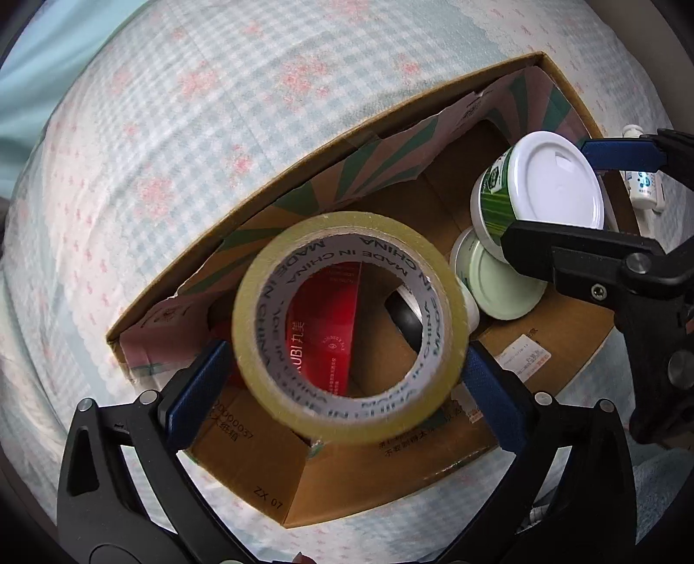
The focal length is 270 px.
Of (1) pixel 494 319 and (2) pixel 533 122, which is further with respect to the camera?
(1) pixel 494 319

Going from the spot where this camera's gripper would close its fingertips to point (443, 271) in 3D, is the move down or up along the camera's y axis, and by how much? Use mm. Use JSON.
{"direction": "up", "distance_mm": 33}

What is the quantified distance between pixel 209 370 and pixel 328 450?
145mm

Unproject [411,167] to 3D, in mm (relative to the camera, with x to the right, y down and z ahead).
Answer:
(41, -62, 158)

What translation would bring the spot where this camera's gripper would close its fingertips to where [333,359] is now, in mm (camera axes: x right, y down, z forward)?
(-8, 23, 27)

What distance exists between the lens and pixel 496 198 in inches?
4.54

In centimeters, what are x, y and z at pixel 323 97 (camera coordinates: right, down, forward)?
(-1.9, -13.4, 18.2)

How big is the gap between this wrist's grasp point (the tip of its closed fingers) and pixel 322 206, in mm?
72

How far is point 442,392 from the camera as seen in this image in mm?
84

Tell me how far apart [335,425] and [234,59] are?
28.9cm

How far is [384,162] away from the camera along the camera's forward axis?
131mm

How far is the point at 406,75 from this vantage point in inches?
7.00

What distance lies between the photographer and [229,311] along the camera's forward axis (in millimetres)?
192

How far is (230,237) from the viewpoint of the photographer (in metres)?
0.11

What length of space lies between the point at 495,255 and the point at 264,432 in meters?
0.21

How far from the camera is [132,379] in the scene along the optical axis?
105 millimetres

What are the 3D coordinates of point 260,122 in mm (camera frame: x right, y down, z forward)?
(-69, -115, 185)

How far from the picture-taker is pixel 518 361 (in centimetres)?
13.6

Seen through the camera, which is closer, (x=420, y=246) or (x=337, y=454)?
(x=420, y=246)

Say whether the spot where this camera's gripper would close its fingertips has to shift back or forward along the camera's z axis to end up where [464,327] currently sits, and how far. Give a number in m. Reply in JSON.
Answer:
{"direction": "back", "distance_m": 0.050}

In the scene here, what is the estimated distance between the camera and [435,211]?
18.8cm

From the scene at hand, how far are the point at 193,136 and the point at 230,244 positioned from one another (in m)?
0.15

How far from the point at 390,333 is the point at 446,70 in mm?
229

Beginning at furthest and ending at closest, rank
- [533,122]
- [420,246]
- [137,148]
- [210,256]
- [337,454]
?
[137,148] > [337,454] > [533,122] > [210,256] > [420,246]

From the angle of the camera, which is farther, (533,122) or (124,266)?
(124,266)

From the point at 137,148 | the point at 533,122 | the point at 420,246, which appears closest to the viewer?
the point at 420,246

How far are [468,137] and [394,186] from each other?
7.7cm
